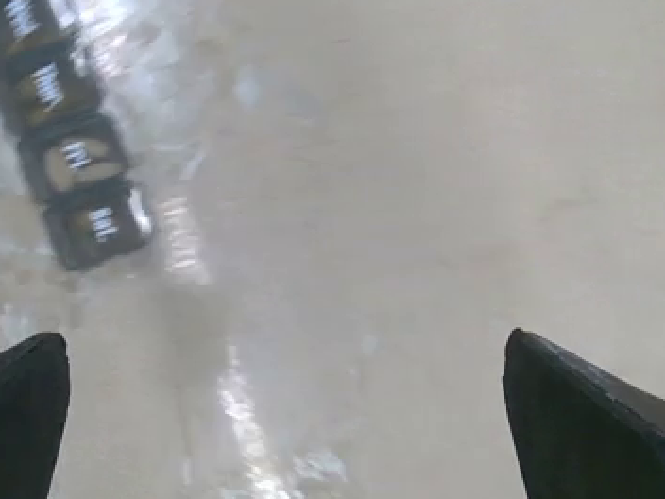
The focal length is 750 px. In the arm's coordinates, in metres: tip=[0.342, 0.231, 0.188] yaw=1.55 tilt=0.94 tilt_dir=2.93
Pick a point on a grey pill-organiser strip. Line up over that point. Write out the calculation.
Grey pill-organiser strip: pixel (23, 19)
Spot straight below the gripper: (183, 317)
Error right in the picture: about -0.066 m
Error up in the picture: about 0.119 m
Picture right, in the arm's axes = (cos(yaw), sin(yaw)) = (cos(1.55), sin(1.55)) = (0.021, 1.000)
Picture up, in the arm's axes = (-sin(yaw), cos(yaw)) = (-1.000, 0.021)
Move = error right * picture right + error up * picture up = -0.066 * (0.021, 1.000) + 0.119 * (-1.000, 0.021) = (-0.120, -0.064) m
New position = tip + move = (0.342, 0.231) + (-0.120, -0.064) = (0.222, 0.167) m
Length of the move = sqrt((-0.120)^2 + (-0.064)^2) = 0.136 m
Lined up to begin with (within 0.02 m)? 0.136 >= 0.02, so no
